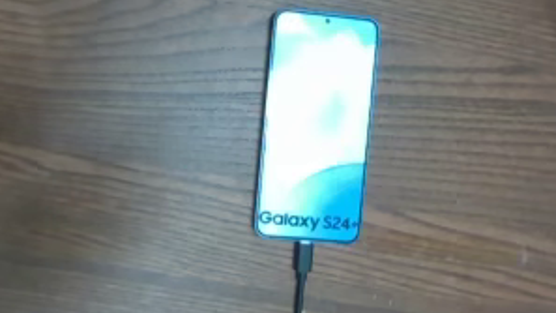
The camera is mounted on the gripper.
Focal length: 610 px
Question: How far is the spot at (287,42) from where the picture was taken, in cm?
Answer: 42.7 centimetres

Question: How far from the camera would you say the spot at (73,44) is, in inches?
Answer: 15.5 inches

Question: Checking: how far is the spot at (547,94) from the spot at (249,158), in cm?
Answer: 22.7 centimetres

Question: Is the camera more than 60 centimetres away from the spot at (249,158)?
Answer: Nope

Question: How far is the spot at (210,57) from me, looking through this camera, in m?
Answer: 0.419 metres

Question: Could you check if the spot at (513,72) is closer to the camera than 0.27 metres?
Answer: Nope

